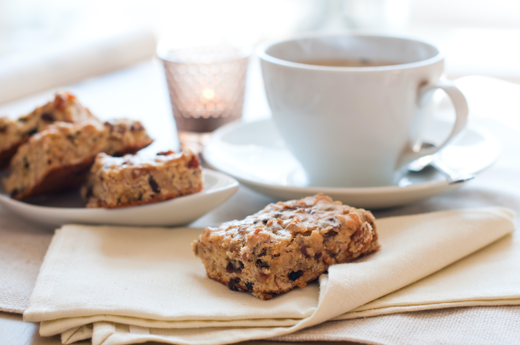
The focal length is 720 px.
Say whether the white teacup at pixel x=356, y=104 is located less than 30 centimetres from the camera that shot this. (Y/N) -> N
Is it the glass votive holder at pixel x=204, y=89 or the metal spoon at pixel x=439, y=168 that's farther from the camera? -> the glass votive holder
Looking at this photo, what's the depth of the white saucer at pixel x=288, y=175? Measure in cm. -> 40.5 centimetres
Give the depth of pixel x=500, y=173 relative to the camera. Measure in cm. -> 41.5 centimetres
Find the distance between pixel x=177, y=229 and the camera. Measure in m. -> 0.344 metres
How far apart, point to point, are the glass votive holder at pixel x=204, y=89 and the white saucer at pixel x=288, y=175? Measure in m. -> 0.082 metres
